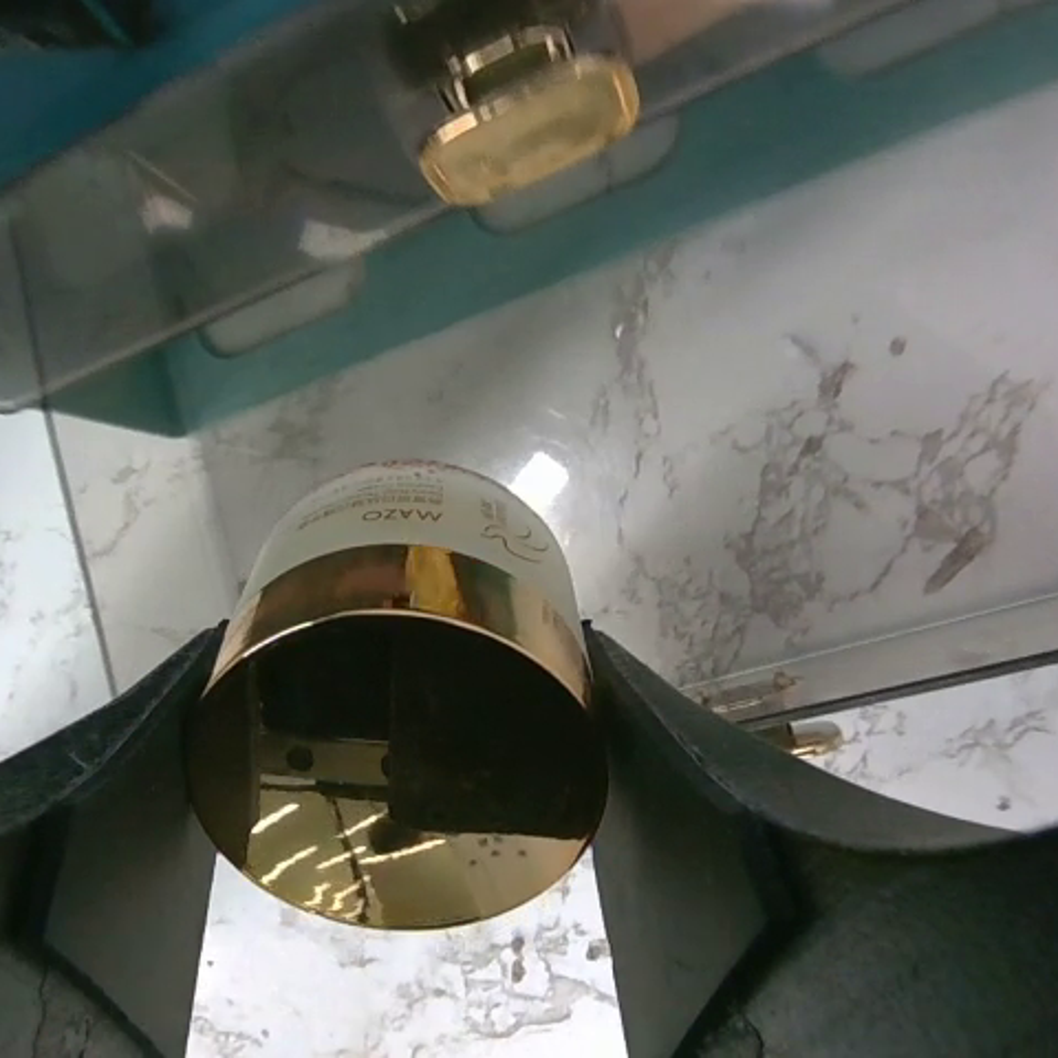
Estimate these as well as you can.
Between the round gold tin at <400, 739> and the gold drawer knob at <525, 115>, the distance is 10.4 cm.
A gripper closing on the round gold tin at <400, 739> needs an opening of about 5.0 cm.
Between the gold drawer knob at <525, 115> and the round gold tin at <400, 739>, the more distant from the lens is the gold drawer knob.
